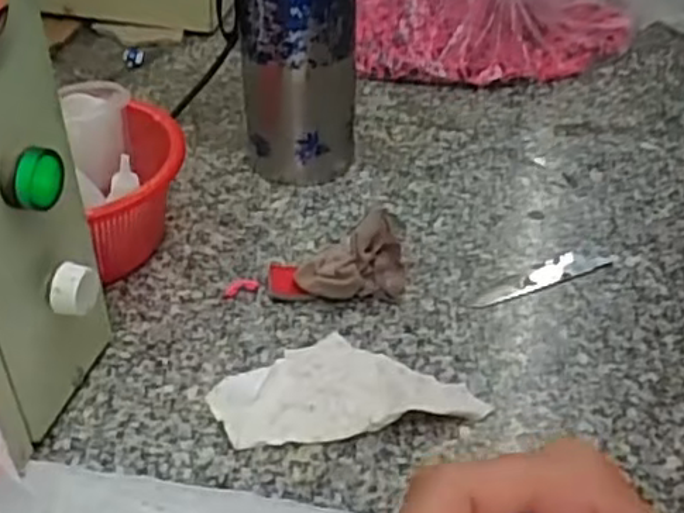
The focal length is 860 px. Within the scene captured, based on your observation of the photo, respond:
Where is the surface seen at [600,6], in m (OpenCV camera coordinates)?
(0.237, -0.230, 0.792)

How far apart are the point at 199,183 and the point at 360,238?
17.7 cm

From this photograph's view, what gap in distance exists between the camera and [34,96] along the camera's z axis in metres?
0.379

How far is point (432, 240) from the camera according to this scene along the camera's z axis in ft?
1.917

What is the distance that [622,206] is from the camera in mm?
617

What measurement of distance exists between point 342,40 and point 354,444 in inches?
10.90

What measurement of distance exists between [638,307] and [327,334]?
0.192 metres

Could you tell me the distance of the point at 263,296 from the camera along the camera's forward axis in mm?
532

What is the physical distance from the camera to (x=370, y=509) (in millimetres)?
413

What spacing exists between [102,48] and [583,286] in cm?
52.2

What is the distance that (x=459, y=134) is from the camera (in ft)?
2.264

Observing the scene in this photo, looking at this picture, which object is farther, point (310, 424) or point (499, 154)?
point (499, 154)

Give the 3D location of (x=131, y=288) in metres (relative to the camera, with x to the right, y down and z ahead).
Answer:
(-0.133, 0.020, 0.542)

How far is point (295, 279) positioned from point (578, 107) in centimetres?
33.5

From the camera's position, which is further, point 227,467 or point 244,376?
point 244,376

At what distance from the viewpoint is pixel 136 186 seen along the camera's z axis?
1.692 feet

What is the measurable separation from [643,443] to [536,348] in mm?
81

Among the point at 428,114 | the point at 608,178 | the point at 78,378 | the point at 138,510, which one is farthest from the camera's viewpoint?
the point at 428,114

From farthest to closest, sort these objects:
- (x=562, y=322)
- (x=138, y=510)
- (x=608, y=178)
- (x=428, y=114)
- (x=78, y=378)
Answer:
1. (x=428, y=114)
2. (x=608, y=178)
3. (x=562, y=322)
4. (x=78, y=378)
5. (x=138, y=510)

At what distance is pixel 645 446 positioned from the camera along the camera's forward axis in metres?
0.444

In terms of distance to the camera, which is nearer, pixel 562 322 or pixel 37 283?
pixel 37 283

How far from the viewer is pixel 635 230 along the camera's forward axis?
595mm

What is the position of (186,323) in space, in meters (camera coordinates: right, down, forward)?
(-0.094, 0.040, 0.518)
